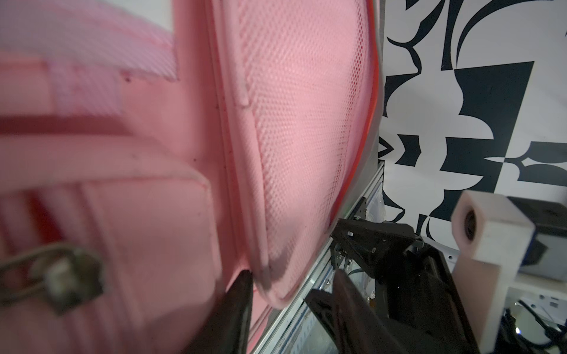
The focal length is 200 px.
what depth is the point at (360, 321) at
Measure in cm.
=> ~6.4 centimeters
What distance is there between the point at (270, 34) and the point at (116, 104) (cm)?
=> ~4.5 centimeters
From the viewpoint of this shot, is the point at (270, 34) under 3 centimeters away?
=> no
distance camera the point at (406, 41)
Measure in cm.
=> ~53.2 centimeters
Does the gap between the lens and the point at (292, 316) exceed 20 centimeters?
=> yes
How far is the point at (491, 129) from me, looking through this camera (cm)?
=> ~49.6 centimeters
